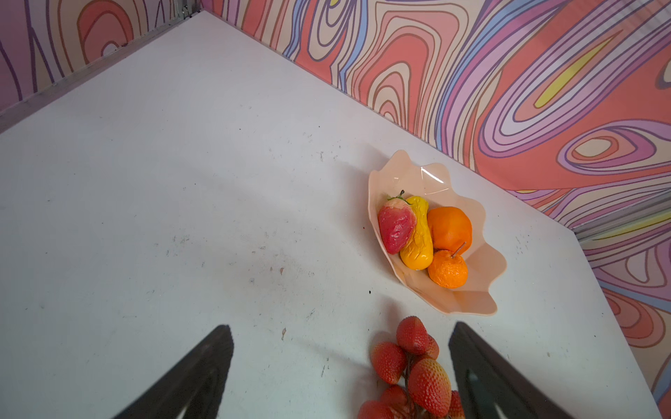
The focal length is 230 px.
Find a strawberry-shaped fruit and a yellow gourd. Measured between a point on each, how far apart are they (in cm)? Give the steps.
Strawberry-shaped fruit: pixel (397, 219), depth ~ 32.6 cm
Yellow gourd: pixel (418, 250), depth ~ 33.8 cm
Offset across the image ~ 5.5 cm
Depth offset = 33.8 - 32.6 = 1.2 cm
Total distance = sqrt(offset across the image**2 + depth offset**2) = sqrt(5.5**2 + 1.2**2) = 5.6 cm
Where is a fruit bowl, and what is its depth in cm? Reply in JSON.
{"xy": [425, 181], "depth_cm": 42.9}
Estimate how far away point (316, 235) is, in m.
0.327
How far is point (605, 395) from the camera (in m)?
0.421
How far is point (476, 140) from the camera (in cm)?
60.0
